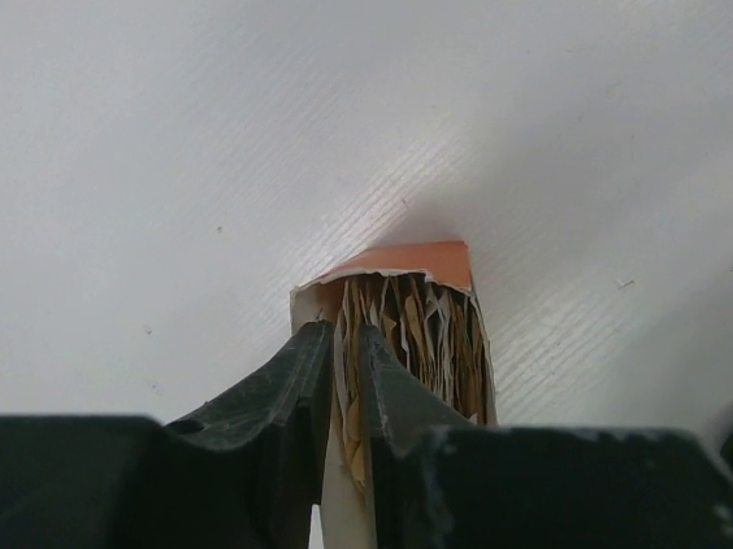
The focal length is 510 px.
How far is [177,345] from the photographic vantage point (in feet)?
0.974

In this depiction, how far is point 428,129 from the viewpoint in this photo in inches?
10.38

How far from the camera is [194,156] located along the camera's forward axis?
0.280 meters

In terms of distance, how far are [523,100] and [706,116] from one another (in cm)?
8.8

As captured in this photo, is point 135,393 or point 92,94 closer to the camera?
point 92,94

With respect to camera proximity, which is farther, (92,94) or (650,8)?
(92,94)

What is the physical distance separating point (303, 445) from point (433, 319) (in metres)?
0.073

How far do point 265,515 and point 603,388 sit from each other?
9.96 inches

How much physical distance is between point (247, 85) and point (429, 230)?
125mm

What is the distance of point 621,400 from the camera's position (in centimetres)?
27.1

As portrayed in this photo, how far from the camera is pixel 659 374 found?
26.7cm

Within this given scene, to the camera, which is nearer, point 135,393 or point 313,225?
point 313,225

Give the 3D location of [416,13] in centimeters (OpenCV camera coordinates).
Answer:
(2.5, -13.2, 25.6)

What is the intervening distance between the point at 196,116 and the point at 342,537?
0.224 meters

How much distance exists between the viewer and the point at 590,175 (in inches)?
10.13

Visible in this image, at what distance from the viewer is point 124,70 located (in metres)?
0.278

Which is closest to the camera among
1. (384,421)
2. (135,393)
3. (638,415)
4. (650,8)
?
(384,421)

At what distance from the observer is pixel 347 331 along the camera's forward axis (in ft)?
0.520

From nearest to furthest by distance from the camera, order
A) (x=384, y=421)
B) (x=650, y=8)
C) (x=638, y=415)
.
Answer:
(x=384, y=421), (x=650, y=8), (x=638, y=415)

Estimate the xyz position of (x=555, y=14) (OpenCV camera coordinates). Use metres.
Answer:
(0.093, -0.128, 0.249)

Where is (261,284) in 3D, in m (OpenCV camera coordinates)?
(-0.059, 0.006, 0.286)

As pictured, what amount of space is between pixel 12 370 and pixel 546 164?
339 millimetres

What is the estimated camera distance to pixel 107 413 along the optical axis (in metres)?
0.307
